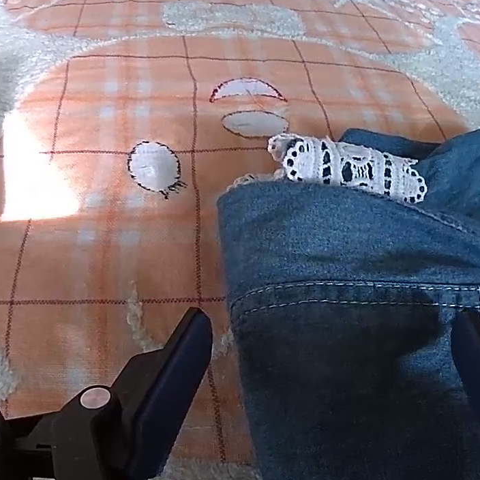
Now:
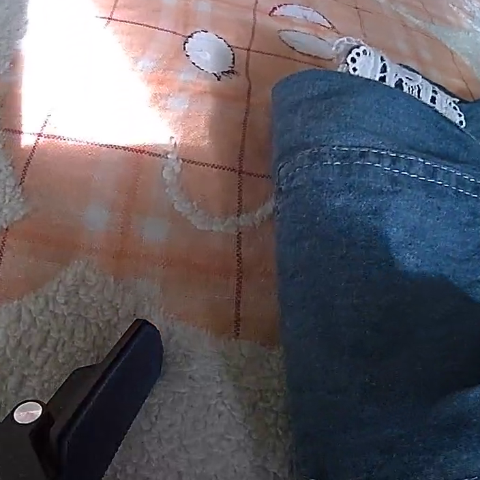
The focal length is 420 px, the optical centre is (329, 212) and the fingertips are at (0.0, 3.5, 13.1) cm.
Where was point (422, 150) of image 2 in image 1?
[376, 258]
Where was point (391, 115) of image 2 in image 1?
[337, 225]
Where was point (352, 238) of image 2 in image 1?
[306, 385]
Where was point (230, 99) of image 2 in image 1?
[179, 219]
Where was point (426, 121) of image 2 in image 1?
[379, 215]
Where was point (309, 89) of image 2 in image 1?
[248, 211]
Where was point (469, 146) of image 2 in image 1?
[432, 229]
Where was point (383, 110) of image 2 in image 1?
[327, 222]
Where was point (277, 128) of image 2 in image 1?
[224, 258]
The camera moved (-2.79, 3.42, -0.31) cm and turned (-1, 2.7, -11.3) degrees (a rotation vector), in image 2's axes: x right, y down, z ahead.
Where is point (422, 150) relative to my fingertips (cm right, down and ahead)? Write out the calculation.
In image 1: (376, 258)
Lens distortion: small
Corrected for the turn = (376, 258) rotated by (1, -2.7, 11.3) degrees = (347, 257)
Parallax in y = 257 − 150 = 107 px
Pixels from centre = 257 − 212 = 45 px
Depth = (focal length × move down − pixels from centre × move ahead) / parallax = (420 × 3.42 − 45 × (-0.31)) / 107 = (1436.4 − (-13.95)) / 107 = 1450.35 / 107 = 13.6 cm
Right of the camera = (x − centre x) × depth / focal length = (422 − 329) × 13.6 / 420 = 3.0 cm
Down from the camera = (y − centre y) × depth / focal length = (150 − 212) × 13.6 / 420 = -2.0 cm
From the fingertips = (right, down, depth) − fingertips = (3.0, -2.0, 13.6) − (0.0, 3.5, 13.1) = (3.0, -5.5, 0.5) cm
Would closing now pinch that exact spot? no
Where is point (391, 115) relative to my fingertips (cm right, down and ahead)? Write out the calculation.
In image 1: (337, 225)
Lens distortion: small
Corrected for the turn = (337, 225) rotated by (1, -2.7, 11.3) degrees = (315, 217)
Parallax in y = 217 − 115 = 102 px
Pixels from centre = 217 − 212 = 5 px
Depth = (focal length × move down − pixels from centre × move ahead) / parallax = (420 × 3.42 − 5 × (-0.31)) / 102 = (1436.4 − (-1.55)) / 102 = 1437.95 / 102 = 14.1 cm
Right of the camera = (x − centre x) × depth / focal length = (391 − 329) × 14.1 / 420 = 2.1 cm
Down from the camera = (y − centre y) × depth / focal length = (115 − 212) × 14.1 / 420 = -3.3 cm
From the fingertips = (right, down, depth) − fingertips = (2.1, -3.3, 14.1) − (0.0, 3.5, 13.1) = (2.1, -6.8, 1.0) cm
Would closing now pinch that exact spot? no
